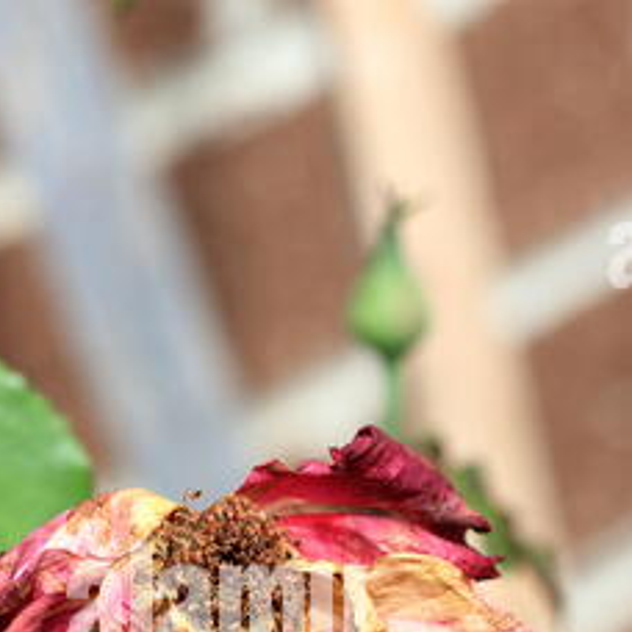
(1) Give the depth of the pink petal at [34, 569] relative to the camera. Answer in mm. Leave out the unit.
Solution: 350
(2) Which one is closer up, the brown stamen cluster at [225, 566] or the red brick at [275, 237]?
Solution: brown stamen cluster
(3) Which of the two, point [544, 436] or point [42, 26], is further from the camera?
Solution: point [544, 436]
